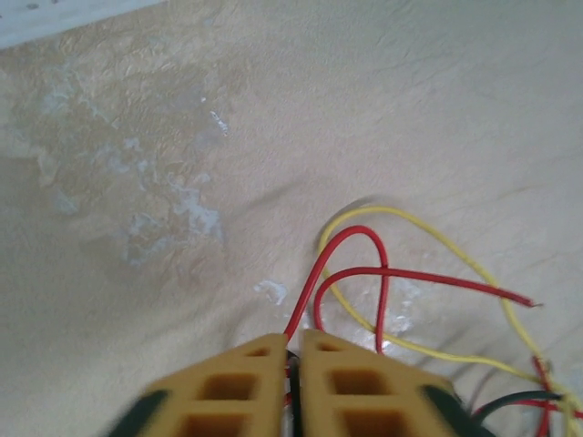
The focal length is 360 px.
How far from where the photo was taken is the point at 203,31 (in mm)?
158

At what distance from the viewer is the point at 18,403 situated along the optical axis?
0.126m

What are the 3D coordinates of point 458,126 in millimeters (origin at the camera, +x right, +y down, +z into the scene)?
(96, -51, 198)

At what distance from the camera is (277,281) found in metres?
0.159

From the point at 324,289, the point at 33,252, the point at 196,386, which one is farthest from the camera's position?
the point at 324,289

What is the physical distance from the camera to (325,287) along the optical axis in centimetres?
16.1

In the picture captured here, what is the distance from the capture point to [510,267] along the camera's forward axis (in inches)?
7.89

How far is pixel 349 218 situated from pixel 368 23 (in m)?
0.105

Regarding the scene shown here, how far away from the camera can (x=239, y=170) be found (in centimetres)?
15.8

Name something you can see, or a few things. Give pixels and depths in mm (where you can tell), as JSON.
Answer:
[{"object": "beige counter", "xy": [137, 346], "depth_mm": 139}, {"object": "yellow cable", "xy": [392, 211]}, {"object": "red cable", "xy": [358, 229]}]

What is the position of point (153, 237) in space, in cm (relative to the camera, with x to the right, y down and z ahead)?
(-5.5, 0.9, 14.5)

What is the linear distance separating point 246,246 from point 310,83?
84mm

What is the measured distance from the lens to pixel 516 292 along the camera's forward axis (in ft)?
0.659

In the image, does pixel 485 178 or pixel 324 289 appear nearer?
pixel 324 289

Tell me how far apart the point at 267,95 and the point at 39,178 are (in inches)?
3.93

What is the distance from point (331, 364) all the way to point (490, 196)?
0.172m

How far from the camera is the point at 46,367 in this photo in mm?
129

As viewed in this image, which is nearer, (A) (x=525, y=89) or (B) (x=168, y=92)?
(B) (x=168, y=92)
